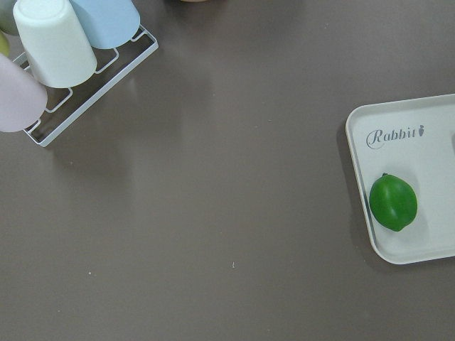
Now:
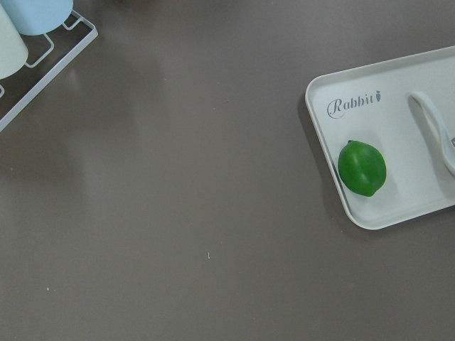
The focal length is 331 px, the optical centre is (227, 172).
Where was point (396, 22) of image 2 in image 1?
[451, 56]
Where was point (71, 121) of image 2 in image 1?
[126, 125]
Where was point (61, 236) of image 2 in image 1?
[106, 227]
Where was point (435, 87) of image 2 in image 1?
out of view
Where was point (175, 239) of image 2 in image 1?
[204, 245]
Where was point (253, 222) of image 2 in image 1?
[279, 239]
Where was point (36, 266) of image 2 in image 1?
[82, 251]
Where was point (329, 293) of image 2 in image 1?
[343, 318]
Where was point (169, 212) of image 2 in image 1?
[202, 218]
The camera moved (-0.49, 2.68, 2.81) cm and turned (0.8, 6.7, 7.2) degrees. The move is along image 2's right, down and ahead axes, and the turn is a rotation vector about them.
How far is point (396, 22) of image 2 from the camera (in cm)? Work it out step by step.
In image 1: (451, 56)
Lens distortion: small
Without the rotation = (451, 56) rotated by (-0.8, -6.7, -7.2) degrees = (383, 46)
Disparity in y = 46 - 22 = 24 px
Pixels from centre = 46 - 172 = -126 px
Depth = (focal length * move down - pixels from centre * move ahead) / disparity = (331 * 2.68 - (-126) * 2.81) / 24 = (887.08 - (-354.06)) / 24 = 1241.14 / 24 = 51.7 cm
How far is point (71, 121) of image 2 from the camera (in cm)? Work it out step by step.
In image 1: (126, 125)
Lens distortion: small
Without the rotation = (126, 125) rotated by (-0.8, -6.7, -7.2) degrees = (77, 144)
Disparity in y = 144 - 121 = 23 px
Pixels from centre = 144 - 172 = -28 px
Depth = (focal length * move down - pixels from centre * move ahead) / disparity = (331 * 2.68 - (-28) * 2.81) / 23 = (887.08 - (-78.68)) / 23 = 965.76 / 23 = 42.0 cm
